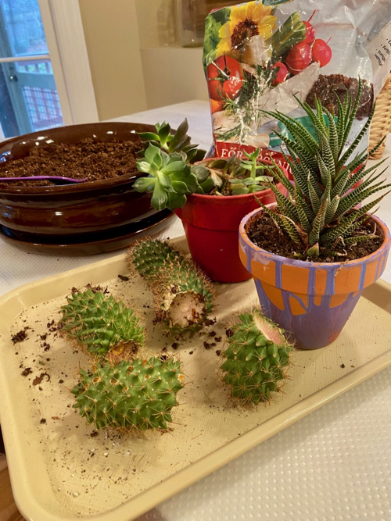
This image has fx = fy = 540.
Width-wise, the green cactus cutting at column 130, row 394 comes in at two inches.
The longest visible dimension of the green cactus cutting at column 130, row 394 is three inches.
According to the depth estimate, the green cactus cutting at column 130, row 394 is thirteen inches from the camera.
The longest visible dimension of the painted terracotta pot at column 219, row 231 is four inches.
